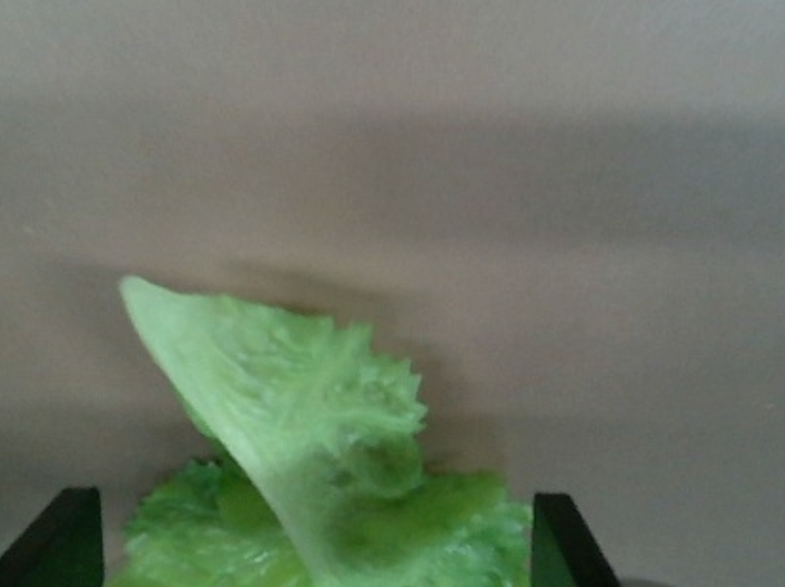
### In the wrist view, how should the gripper be shifted to sit in line with the ruffled green lettuce leaf located at (310, 546)?
Shift it 0.3 cm left and 0.9 cm down.

### How far from the camera would you say the ruffled green lettuce leaf located at (310, 546) is?
Its depth is about 16.5 cm.

